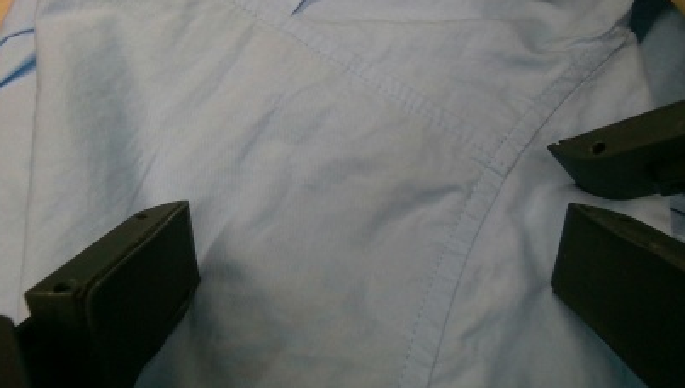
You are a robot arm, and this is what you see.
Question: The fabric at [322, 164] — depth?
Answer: 0.112 meters

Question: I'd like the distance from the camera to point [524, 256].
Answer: 0.092 meters

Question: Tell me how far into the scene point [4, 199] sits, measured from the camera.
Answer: 0.112 meters

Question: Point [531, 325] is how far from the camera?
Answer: 0.088 meters

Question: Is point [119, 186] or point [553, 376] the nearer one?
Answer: Point [553, 376]

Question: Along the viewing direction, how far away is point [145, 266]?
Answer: 0.069 meters

